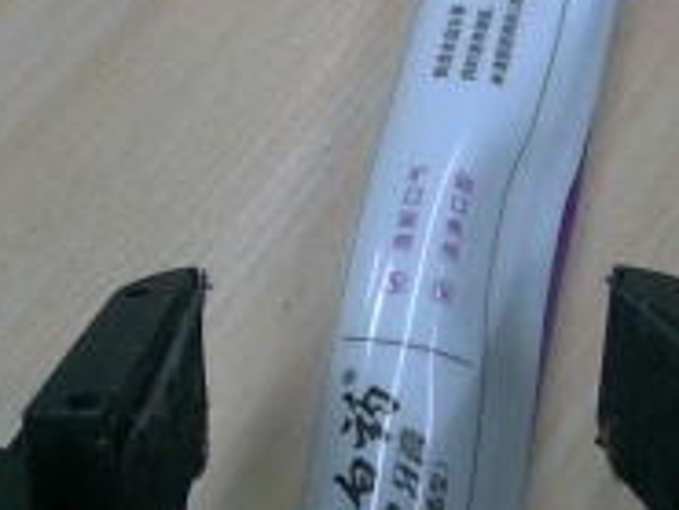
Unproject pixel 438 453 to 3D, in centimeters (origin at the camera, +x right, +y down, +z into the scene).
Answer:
(1.2, 2.5, 9.8)

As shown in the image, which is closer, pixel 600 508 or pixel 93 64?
pixel 600 508

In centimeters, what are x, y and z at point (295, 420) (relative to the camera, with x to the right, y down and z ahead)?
(-0.7, 2.7, 12.9)

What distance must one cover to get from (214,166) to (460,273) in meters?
0.057

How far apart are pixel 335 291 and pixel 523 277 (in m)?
0.034

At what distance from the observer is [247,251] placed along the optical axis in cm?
13.9

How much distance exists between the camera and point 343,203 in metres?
0.141

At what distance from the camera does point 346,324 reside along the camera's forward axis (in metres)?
0.107

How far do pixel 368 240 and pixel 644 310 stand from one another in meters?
0.038

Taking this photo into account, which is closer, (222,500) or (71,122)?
(222,500)

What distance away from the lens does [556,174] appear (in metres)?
0.122

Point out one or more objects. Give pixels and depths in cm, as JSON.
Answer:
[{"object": "tube", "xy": [456, 306], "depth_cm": 10.5}]

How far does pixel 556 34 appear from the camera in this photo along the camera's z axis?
12.1 cm

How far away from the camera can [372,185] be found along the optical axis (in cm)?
11.5

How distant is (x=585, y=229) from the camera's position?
0.139 metres

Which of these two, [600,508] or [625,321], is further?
[600,508]

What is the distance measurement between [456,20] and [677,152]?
51 mm

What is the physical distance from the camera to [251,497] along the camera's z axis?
125mm
